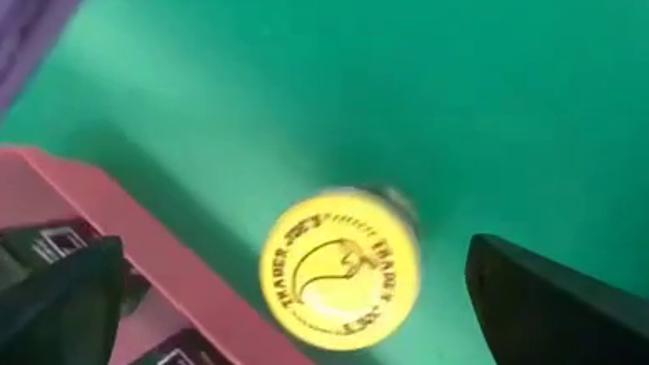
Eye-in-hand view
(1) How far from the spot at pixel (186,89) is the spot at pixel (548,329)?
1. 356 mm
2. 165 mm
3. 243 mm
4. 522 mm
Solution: 3. 243 mm
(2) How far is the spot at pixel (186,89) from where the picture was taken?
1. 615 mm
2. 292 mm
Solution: 2. 292 mm
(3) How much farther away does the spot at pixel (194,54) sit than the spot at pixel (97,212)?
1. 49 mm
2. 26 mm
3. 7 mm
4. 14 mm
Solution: 1. 49 mm
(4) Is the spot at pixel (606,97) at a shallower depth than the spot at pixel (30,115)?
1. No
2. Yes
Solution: 2. Yes
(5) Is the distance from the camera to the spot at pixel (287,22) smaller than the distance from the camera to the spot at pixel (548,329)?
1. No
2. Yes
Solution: 1. No
